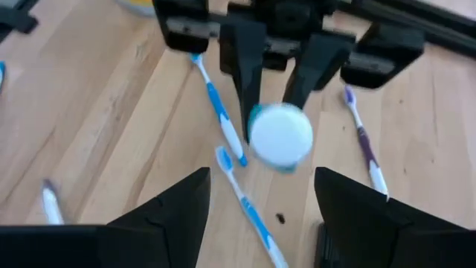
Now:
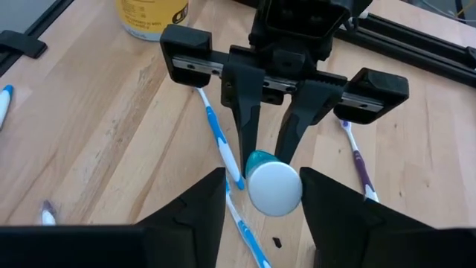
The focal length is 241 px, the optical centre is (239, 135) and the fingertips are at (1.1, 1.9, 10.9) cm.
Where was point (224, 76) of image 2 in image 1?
[222, 37]
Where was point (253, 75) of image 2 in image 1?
[254, 31]
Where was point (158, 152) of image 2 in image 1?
[157, 131]
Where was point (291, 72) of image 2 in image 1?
[295, 28]
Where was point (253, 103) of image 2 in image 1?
[254, 63]
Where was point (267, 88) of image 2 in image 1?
[269, 52]
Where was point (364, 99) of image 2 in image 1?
[374, 59]
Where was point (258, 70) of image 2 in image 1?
[259, 24]
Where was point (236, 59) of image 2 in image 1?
[235, 17]
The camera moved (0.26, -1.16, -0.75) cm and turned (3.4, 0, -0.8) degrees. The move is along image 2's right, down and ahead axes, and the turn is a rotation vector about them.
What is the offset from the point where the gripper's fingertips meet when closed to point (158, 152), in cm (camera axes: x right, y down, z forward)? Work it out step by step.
In image 1: (157, 131)
Lens distortion: small
Without the rotation = (157, 131) rotated by (-3.4, 0, 0.8) degrees = (157, 144)
Parallax in y = 144 - 152 = -8 px, too small to triangulate
Estimated depth ~ 29.8 cm
Right of the camera = (x - centre x) * depth / focal length = (158 - 239) * 29.8 / 241 = -10.0 cm
Down from the camera = (y - centre y) * depth / focal length = (152 - 135) * 29.8 / 241 = 2.1 cm
From the fingertips = (right, down, depth) - fingertips = (-10.0, 2.1, 29.8) - (1.1, 1.9, 10.9) = (-11.1, 0.2, 18.9) cm
Between the fingers? no
